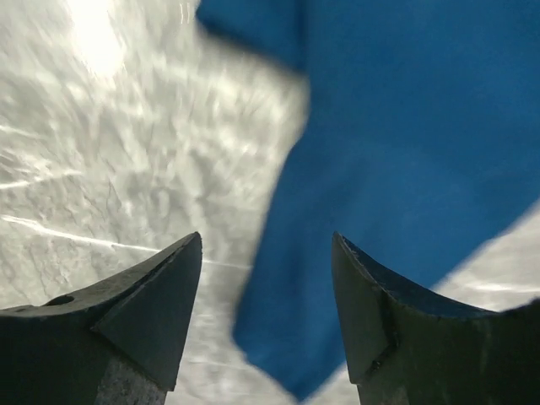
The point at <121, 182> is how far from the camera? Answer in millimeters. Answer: Approx. 187 millimeters.
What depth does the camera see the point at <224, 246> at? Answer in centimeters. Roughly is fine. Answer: Approx. 21 centimeters.
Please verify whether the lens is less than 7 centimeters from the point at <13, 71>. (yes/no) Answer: No.
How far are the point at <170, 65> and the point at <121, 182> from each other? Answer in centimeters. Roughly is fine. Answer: Approx. 7 centimeters.
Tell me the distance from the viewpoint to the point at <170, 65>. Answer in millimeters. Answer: Approx. 175 millimeters.
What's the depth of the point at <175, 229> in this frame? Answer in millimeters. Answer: Approx. 199 millimeters.
